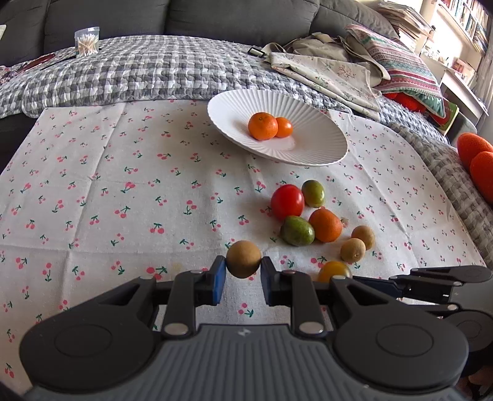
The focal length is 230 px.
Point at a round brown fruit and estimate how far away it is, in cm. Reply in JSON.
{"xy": [243, 258], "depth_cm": 14.4}
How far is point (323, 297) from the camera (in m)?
0.093
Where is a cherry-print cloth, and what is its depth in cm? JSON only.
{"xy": [123, 185], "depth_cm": 23.4}
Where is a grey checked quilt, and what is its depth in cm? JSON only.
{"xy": [139, 71], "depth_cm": 34.5}
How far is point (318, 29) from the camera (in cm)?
72.1
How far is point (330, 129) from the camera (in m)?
0.346
